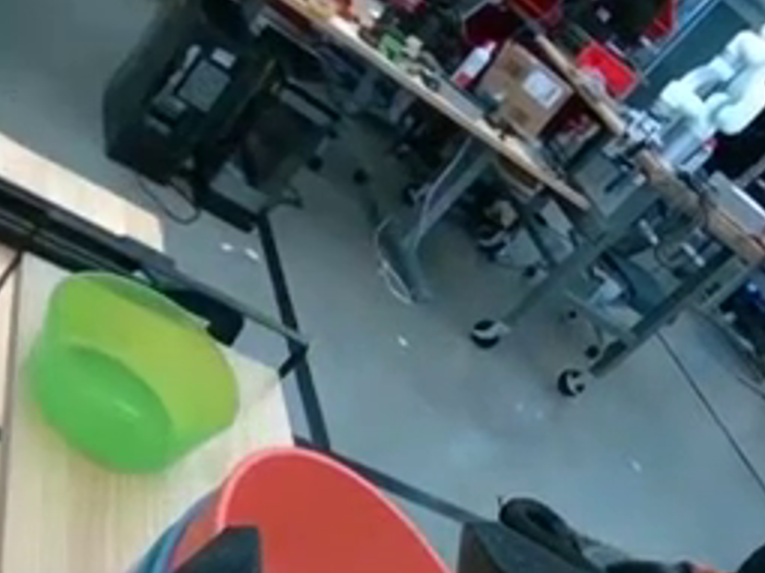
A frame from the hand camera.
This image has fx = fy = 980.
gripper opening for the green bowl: 107 mm
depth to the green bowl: 516 mm
